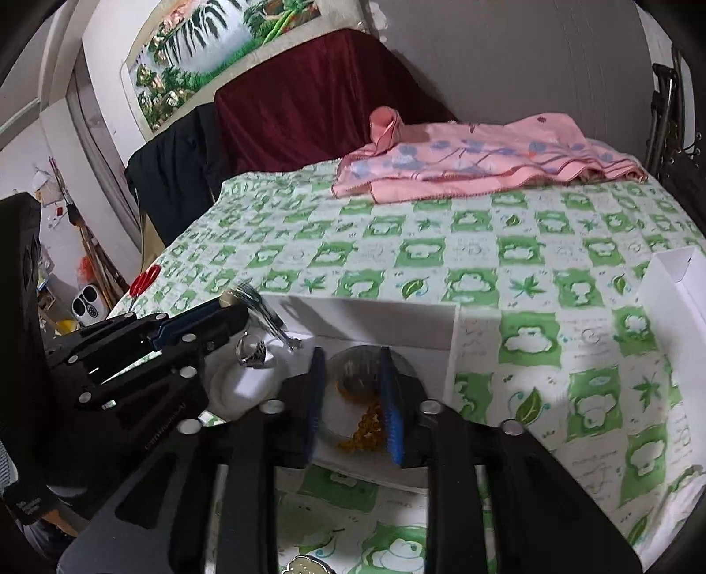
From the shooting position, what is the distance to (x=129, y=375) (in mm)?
76

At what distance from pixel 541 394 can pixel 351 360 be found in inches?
4.72

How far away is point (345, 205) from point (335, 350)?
0.228 m

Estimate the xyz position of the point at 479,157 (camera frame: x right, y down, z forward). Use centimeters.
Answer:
(18.2, -18.6, 31.9)

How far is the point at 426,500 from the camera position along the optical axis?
0.333 ft

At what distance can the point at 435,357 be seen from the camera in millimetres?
160

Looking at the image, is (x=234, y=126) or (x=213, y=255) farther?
(x=234, y=126)

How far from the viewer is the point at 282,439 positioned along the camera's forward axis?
0.067 metres

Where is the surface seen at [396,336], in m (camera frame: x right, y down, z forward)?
(0.028, 0.029, 0.167)

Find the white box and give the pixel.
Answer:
[449,348]

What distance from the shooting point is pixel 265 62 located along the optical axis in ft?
1.364

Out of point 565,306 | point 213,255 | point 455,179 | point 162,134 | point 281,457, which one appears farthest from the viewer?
point 162,134

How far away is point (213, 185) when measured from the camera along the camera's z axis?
0.780m

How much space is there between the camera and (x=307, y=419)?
75mm

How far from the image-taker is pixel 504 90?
436 mm

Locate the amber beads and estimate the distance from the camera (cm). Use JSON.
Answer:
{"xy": [366, 424], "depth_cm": 12.3}

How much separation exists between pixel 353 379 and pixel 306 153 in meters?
0.535

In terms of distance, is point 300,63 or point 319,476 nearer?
point 319,476

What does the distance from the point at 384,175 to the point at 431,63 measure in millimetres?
421
